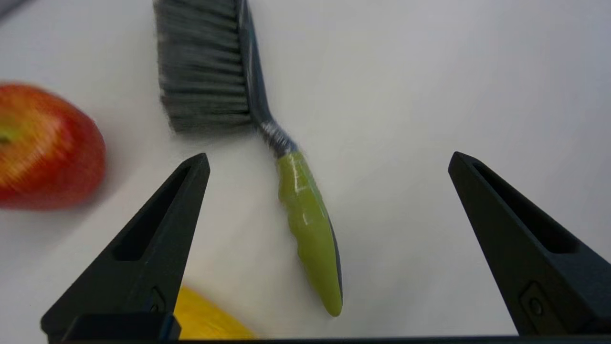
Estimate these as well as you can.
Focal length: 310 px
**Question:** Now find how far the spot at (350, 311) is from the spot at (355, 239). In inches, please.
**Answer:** 2.1

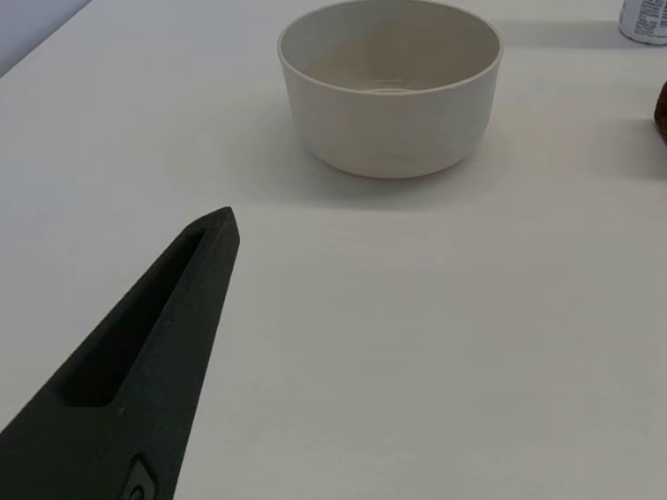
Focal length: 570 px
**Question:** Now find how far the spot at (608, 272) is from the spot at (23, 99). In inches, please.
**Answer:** 14.3

